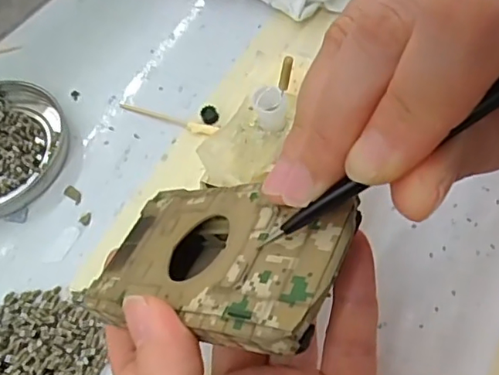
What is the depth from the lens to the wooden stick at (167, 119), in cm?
28.7
